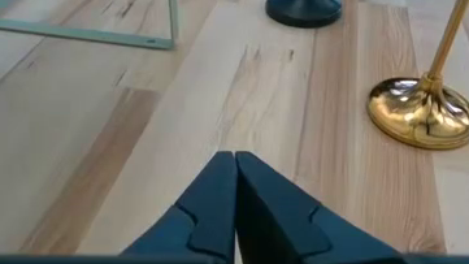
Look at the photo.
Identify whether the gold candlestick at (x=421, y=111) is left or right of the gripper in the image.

Hmm, right.

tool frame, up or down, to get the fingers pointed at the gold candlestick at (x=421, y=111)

It's down in the gripper's frame.

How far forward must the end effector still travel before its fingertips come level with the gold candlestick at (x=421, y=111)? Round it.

Approximately 0.15m.

